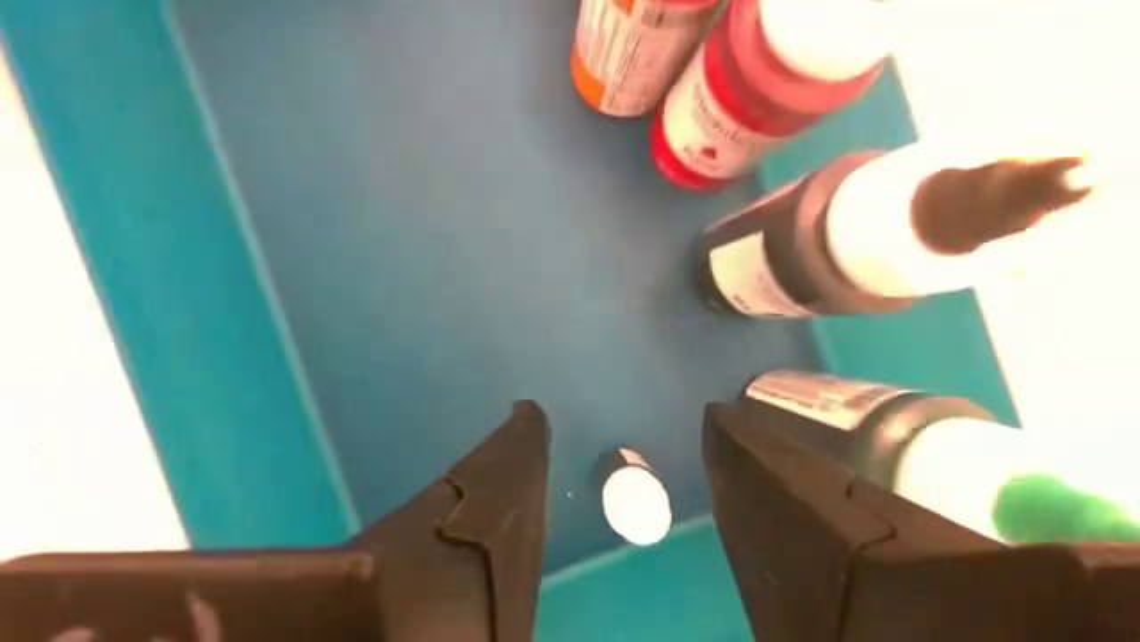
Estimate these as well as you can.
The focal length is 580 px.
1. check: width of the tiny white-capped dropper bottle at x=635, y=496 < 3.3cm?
Yes.
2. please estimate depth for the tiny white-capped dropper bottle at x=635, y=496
15.7cm.
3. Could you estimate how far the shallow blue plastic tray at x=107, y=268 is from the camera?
12.1cm.
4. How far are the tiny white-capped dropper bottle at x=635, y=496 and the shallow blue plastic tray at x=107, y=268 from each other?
13.5cm.
